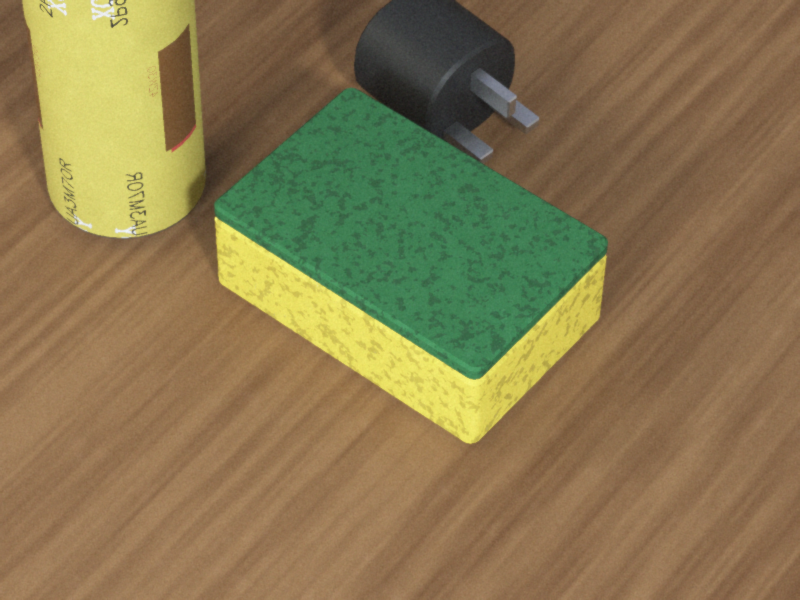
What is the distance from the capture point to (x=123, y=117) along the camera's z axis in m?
0.813

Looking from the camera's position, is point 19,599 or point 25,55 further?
point 25,55

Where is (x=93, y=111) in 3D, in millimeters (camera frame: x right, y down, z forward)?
(-96, -59, 811)

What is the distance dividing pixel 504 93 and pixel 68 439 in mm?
186

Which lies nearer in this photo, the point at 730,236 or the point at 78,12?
the point at 78,12

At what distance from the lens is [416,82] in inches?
34.16

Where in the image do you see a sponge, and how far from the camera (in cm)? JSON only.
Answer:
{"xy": [410, 262], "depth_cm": 80.6}

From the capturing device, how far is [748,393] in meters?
0.825

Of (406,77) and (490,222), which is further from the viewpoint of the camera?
(406,77)

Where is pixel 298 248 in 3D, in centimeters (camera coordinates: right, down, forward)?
(-3.2, -1.6, 80.9)

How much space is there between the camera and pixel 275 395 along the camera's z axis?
2.696ft

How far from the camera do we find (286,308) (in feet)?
2.724

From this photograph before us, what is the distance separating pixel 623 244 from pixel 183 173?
14.8 cm

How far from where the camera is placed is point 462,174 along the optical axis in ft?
2.724

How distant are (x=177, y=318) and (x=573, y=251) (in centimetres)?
13.2

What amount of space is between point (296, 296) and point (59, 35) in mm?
111

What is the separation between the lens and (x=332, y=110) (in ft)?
2.781

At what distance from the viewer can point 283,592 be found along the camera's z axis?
775 mm
